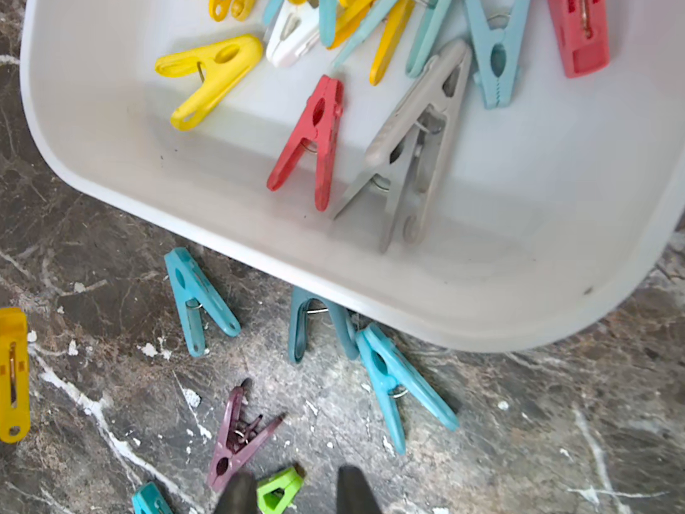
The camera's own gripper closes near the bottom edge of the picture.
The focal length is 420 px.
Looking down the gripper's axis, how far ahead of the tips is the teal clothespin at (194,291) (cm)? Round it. 13 cm
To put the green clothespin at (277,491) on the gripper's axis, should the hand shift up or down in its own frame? Down
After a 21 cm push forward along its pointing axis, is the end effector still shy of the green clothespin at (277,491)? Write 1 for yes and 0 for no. 0
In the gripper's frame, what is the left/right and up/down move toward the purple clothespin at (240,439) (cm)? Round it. Left 3 cm, down 10 cm
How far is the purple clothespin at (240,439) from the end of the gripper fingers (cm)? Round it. 14 cm
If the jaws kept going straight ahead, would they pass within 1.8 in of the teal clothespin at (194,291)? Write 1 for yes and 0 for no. 0
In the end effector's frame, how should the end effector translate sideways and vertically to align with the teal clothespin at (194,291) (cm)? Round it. Left 6 cm, down 3 cm
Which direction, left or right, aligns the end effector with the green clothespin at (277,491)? Left
